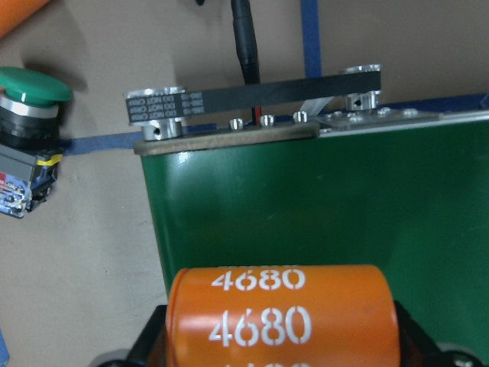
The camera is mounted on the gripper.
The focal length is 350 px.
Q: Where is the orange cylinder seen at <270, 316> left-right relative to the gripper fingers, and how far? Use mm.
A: left: 4 millimetres
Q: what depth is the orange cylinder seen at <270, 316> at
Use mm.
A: 124 millimetres
